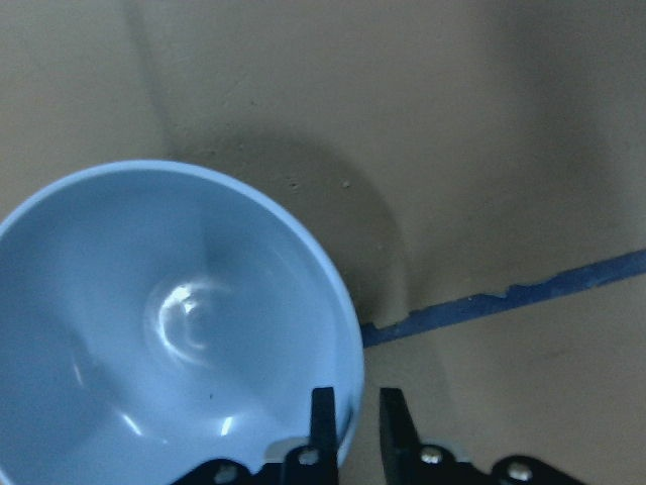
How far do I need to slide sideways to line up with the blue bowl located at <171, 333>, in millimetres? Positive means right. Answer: -78
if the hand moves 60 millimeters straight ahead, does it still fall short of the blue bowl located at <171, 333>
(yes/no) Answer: No
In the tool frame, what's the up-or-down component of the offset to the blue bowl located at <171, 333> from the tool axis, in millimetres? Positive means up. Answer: +15
